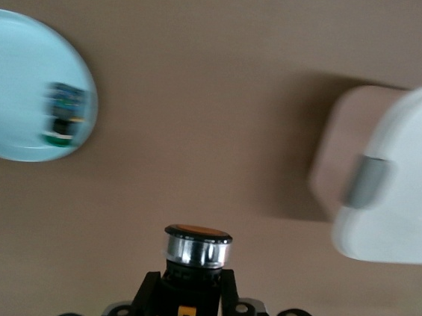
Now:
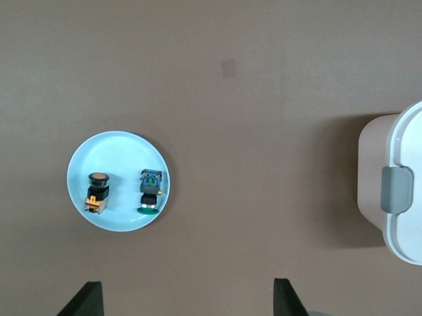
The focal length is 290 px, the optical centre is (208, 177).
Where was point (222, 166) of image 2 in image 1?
[167, 101]
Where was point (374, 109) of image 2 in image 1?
[363, 73]
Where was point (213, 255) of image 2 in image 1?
[138, 206]
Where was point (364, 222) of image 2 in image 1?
[310, 196]
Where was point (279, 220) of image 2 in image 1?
[223, 178]
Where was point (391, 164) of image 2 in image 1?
[374, 154]
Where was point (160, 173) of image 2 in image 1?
[79, 93]
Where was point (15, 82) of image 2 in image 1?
out of view
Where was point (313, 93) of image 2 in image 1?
[303, 31]
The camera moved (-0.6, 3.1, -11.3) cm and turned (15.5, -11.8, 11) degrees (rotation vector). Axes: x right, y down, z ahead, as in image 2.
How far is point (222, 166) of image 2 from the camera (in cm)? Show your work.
In image 1: (167, 101)
Lens distortion: small
With the camera's turn undone = (167, 101) rotated by (-15.5, 11.8, -11) degrees = (222, 184)
Disparity in y = 184 − 166 = 18 px
Pixels from centre = 184 − 177 = 7 px
Depth = (focal length × move down − pixels from centre × move ahead) ÷ disparity = (290 × 3.1 − 7 × (-11.3)) ÷ 18 = (899 − (-79.1)) ÷ 18 = 978.1 ÷ 18 = 54.3 cm
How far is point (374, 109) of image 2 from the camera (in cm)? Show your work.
In image 1: (363, 73)
Lens distortion: small
With the camera's turn undone = (363, 73) rotated by (-15.5, 11.8, -11) degrees = (416, 113)
Disparity in x = 416 − 374 = 42 px
Pixels from centre = 416 − 208 = 208 px
Depth = (focal length × move right − pixels from centre × move ahead) ÷ disparity = (290 × (-0.6) − 208 × (-11.3)) ÷ 42 = (-174 − (-2350.4)) ÷ 42 = 2176.4 ÷ 42 = 51.8 cm
